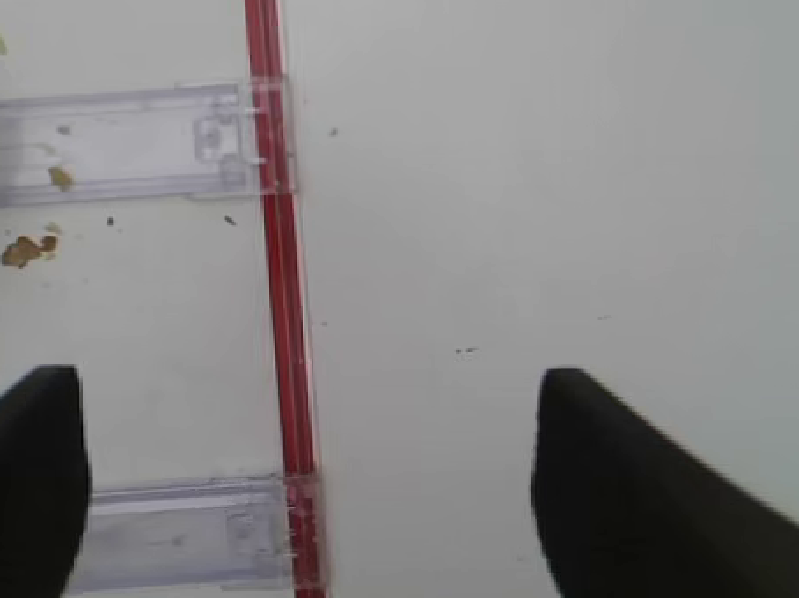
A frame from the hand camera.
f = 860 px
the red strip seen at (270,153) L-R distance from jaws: left: 13 mm
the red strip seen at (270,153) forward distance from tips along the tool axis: 166 mm
